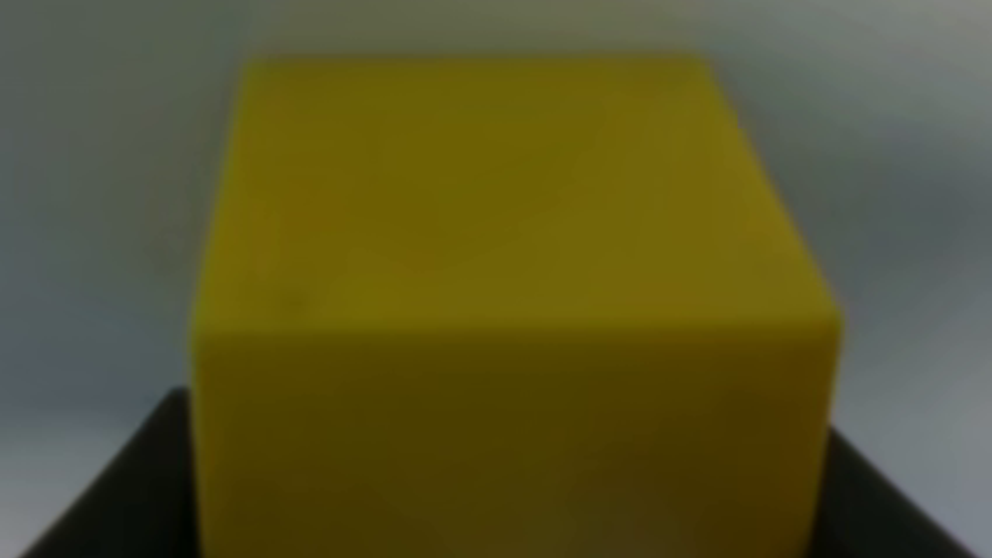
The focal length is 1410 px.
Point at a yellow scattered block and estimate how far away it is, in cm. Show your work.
Position in the image: (510, 328)
Edges: (194, 352), (836, 352)
Apparent size = 836 - 194 = 642 px
Physical size: about 4.1 cm
Depth = focal length * physical size / apparent size = 1410 * 4.1 / 642 = 9.0 cm
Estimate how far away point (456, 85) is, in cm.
12.1
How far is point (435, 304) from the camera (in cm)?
9.0
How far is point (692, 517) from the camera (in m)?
0.096
